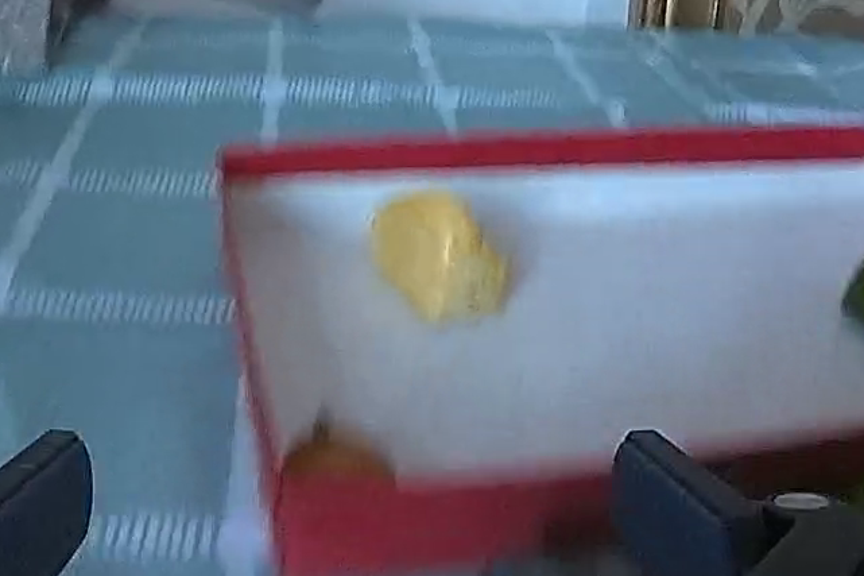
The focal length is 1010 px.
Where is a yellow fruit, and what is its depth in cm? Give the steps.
Position in the image: (440, 259)
Opposite edges: (389, 197), (485, 317)
Apparent size = √((485 − 389)² + (317 − 197)²) = 154 px
Actual size ≈ 5.0 cm
Depth = focal length × actual size / apparent size = 1010 × 5.0 / 154 = 32.8 cm
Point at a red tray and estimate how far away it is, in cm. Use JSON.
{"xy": [545, 506], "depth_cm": 21.8}
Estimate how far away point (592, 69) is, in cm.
60.3
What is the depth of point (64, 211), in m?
0.39
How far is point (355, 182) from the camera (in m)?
0.38
